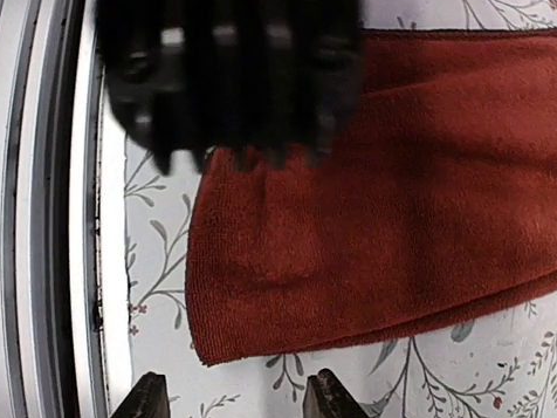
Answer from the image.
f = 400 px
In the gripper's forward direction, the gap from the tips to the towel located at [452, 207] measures 7.5 cm.
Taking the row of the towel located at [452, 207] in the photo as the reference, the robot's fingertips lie below it.
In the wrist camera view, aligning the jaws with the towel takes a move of 9.6 cm right and 1.1 cm up.
